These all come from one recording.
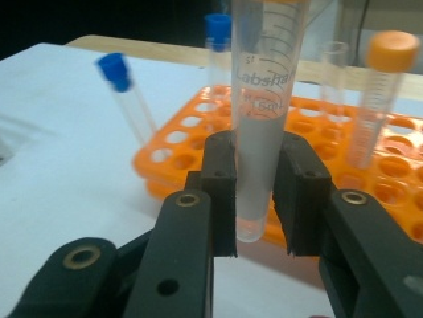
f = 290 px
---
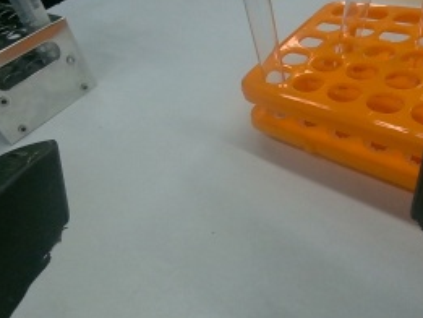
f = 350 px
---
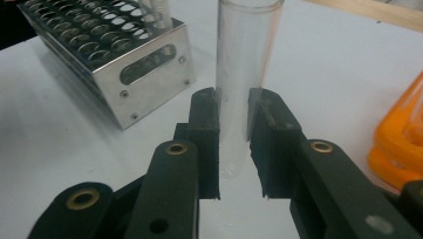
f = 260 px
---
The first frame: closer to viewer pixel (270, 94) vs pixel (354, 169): pixel (270, 94)
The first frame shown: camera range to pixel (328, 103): 9.2in
